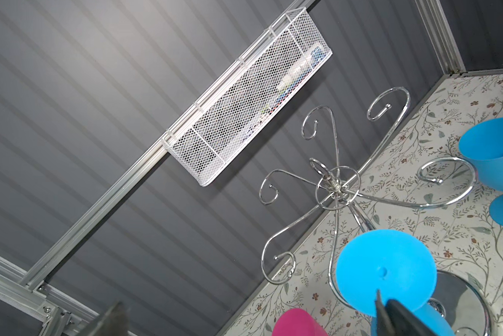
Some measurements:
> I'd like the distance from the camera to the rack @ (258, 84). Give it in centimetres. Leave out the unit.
53.0
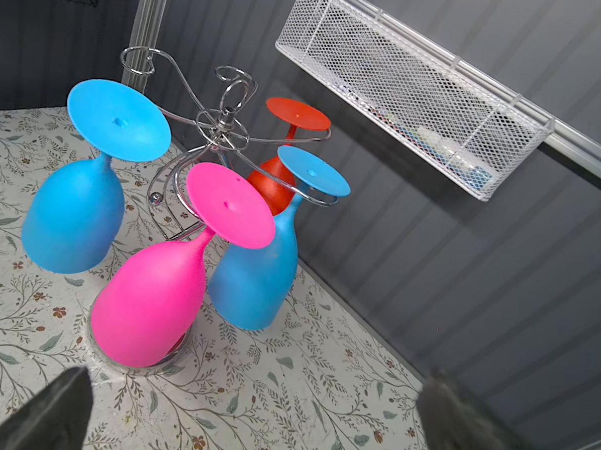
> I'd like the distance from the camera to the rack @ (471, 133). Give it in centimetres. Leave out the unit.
45.8
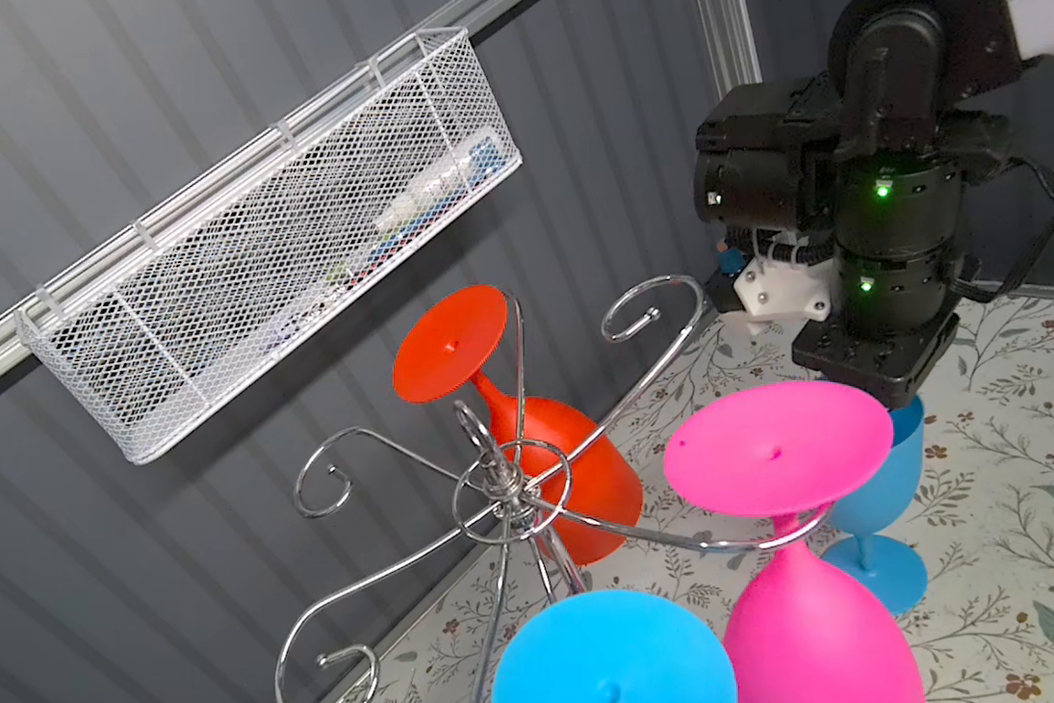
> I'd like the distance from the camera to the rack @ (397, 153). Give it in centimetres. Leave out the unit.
51.7
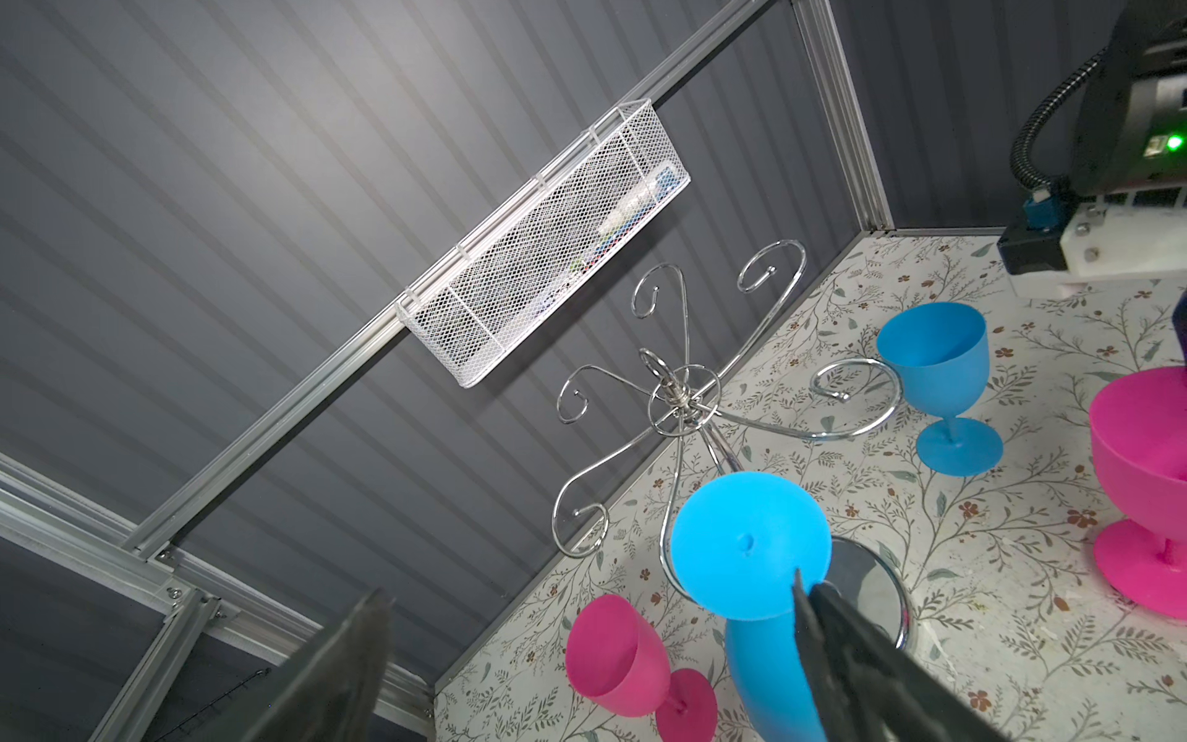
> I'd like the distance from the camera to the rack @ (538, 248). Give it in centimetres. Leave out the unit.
48.6
